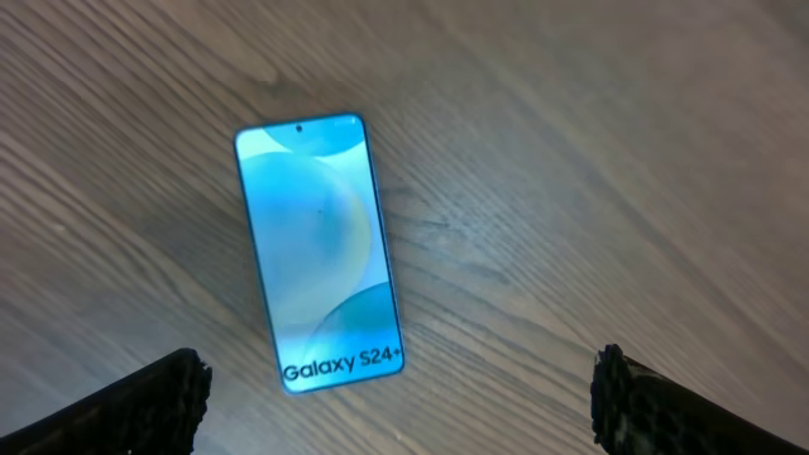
Query: State the lateral offset of the phone @ x=316, y=223 with respect to the gripper tips. I need it in centimetres. Answer in JSON. Positive means right.
Result: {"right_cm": -5.2}
Query: Still short of the phone @ x=316, y=223 after the jaws advance 8cm straight ahead? Answer in JSON.
Result: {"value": true}
